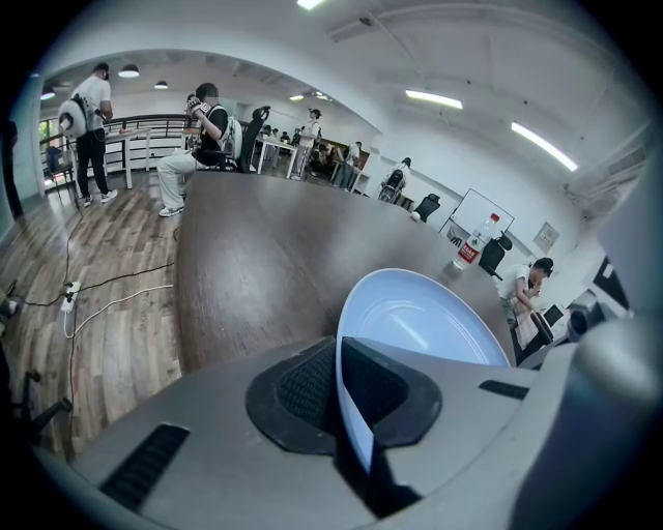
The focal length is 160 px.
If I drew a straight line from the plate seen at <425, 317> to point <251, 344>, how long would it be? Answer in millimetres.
192 mm
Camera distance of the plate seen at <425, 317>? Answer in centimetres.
17.6 cm
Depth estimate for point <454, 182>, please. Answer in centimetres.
292.9 cm
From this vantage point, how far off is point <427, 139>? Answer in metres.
3.121 m
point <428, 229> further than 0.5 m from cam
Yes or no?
yes
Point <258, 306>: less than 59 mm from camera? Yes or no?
no
